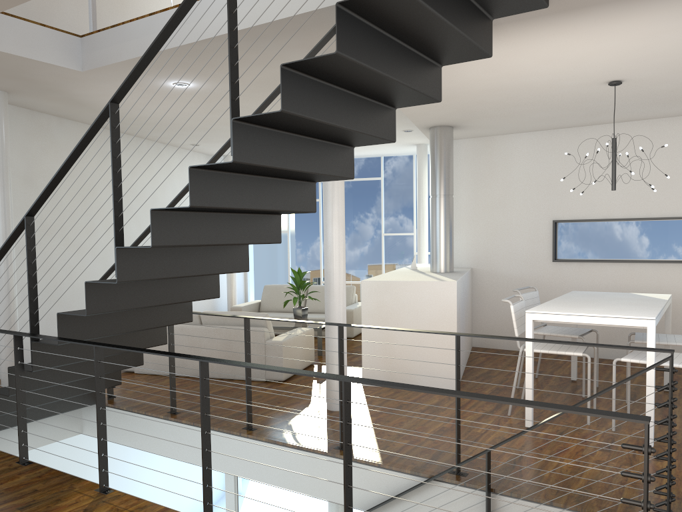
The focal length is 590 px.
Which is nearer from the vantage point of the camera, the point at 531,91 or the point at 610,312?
the point at 610,312

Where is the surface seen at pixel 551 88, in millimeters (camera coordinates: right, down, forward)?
(1457, -1269, 4094)

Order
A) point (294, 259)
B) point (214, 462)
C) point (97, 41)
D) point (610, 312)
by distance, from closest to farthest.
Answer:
point (610, 312)
point (214, 462)
point (97, 41)
point (294, 259)

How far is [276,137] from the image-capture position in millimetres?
2538

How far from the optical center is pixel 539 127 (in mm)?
5613

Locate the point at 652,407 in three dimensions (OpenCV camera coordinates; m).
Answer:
(1.71, 0.75, 3.25)

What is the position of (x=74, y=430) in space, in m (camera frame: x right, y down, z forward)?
(-2.00, 1.20, 4.45)

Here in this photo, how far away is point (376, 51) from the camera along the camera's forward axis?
7.43 ft

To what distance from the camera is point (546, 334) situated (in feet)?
14.6

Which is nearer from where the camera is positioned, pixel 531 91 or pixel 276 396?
pixel 531 91

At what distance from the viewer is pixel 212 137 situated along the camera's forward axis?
7.06 m

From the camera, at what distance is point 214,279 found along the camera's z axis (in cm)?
361

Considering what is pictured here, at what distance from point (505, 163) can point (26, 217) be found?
4.48 m

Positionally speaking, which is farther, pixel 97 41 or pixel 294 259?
pixel 294 259

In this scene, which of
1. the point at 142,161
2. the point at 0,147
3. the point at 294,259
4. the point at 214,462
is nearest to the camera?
the point at 214,462

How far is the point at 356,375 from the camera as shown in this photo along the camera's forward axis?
201 inches

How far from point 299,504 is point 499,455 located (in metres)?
1.93

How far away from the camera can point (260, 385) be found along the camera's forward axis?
480cm

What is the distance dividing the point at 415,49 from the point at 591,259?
12.7 feet

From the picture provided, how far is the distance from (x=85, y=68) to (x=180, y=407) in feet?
8.23

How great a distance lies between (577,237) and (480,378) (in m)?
1.87

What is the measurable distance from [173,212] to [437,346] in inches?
99.6

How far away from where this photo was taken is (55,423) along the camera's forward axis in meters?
4.31
